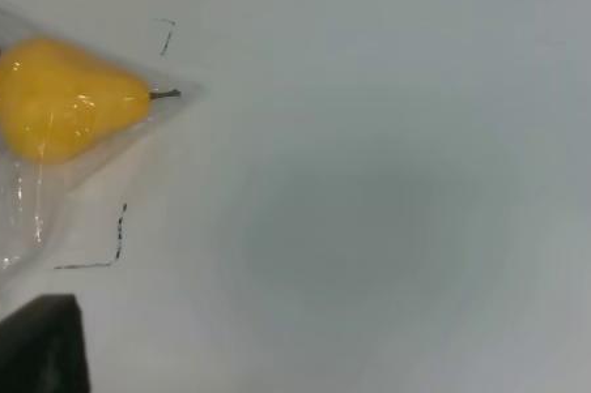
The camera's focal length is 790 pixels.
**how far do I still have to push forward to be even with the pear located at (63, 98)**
34.3 cm

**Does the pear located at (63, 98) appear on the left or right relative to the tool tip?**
left

